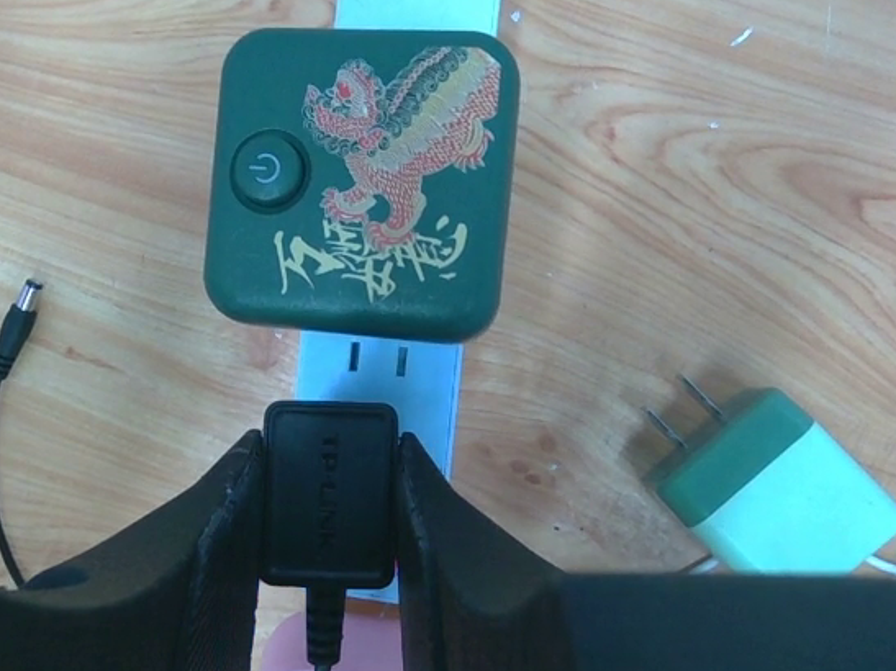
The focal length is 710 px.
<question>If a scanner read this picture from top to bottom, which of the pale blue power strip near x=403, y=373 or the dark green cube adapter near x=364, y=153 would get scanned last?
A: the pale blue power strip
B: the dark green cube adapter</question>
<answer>A: the pale blue power strip</answer>
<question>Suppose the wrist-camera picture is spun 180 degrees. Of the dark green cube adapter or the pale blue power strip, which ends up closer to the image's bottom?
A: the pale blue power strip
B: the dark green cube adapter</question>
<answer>B: the dark green cube adapter</answer>
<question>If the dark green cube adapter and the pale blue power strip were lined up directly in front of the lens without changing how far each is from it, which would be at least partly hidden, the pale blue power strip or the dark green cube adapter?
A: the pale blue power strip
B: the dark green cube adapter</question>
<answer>A: the pale blue power strip</answer>
